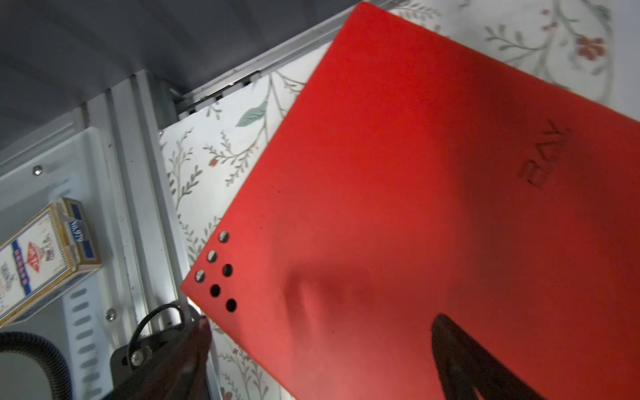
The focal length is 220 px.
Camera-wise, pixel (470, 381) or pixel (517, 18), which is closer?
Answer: pixel (470, 381)
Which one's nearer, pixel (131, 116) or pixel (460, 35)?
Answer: pixel (460, 35)
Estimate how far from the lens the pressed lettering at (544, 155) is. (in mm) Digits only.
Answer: 138
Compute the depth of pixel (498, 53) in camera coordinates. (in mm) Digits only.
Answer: 151
